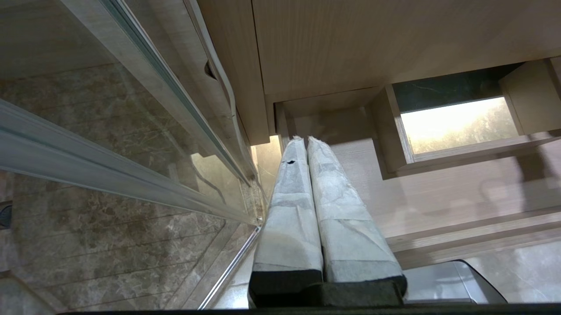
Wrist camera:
- Tell me how far it is between the drawer located at <438, 197> and pixel <452, 66>.
(A) 519 mm (B) 331 mm
- B
- Judge whether the drawer located at <438, 197> lies more than 550 mm away from the camera.
(A) No (B) Yes
- B
- So which is further, pixel <301, 56> or pixel <161, 268>?
(A) pixel <301, 56> (B) pixel <161, 268>
- B
- What's the z-distance of pixel <452, 66> from the camera?
(A) 568 mm (B) 1581 mm (C) 948 mm (D) 341 mm
- A
- What's the distance from my viewpoint to pixel <524, 143>?
(A) 2128 mm (B) 643 mm (C) 1170 mm (D) 354 mm
- B
